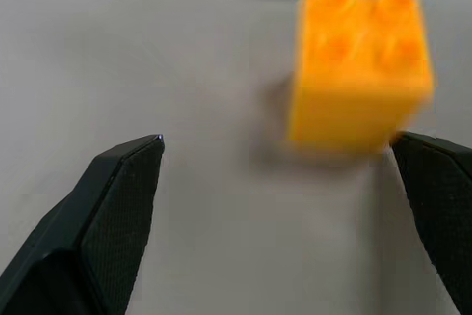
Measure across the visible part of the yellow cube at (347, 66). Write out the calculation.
Physical size ≈ 3.3 cm
Edge pixels: (298, 62), (431, 74)
Size in pixels = √((431 - 298)² + (74 - 62)²) = 134 px
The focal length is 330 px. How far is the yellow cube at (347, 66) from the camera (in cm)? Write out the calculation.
Distance from the camera = focal length · physical size / size in pixels = 330 · 3.3 / 134 = 8.1 cm
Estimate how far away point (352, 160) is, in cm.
10.6
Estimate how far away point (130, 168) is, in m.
0.075
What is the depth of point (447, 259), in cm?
7.3
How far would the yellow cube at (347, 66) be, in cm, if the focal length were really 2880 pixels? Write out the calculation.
Distance from the camera = focal length · physical size / size in pixels = 2880 · 3.3 / 134 = 70.9 cm
